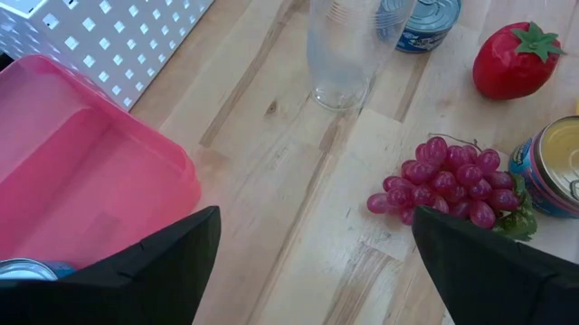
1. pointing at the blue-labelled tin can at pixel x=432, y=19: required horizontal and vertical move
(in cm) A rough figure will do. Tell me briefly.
14 cm right and 10 cm up in the gripper's frame.
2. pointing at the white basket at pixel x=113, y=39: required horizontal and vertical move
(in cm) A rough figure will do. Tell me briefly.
16 cm left and 7 cm up in the gripper's frame.
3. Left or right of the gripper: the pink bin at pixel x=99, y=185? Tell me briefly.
Should be left.
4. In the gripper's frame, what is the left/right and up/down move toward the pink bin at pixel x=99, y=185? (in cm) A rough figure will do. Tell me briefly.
Shift 19 cm left and 6 cm down.
